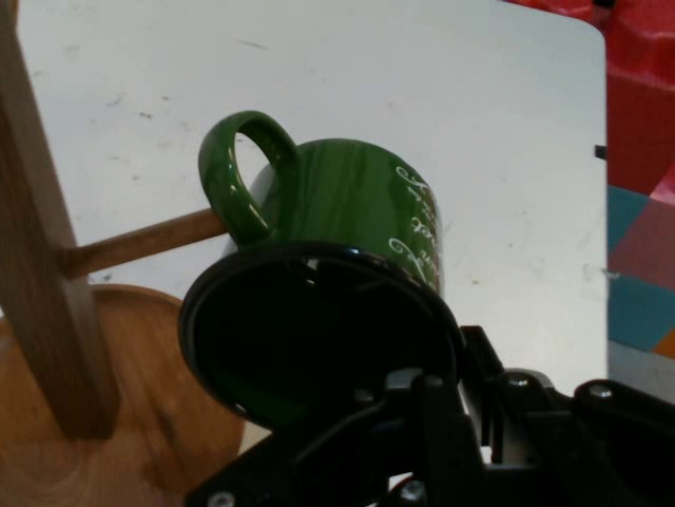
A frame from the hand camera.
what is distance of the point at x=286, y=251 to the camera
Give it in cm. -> 15.6 cm
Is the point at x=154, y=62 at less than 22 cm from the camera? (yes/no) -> No
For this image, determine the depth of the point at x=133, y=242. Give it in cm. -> 20.5 cm
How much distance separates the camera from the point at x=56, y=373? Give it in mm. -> 264 mm
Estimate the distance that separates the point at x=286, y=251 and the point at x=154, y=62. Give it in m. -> 0.404 m
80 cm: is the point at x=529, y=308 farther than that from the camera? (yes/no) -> No
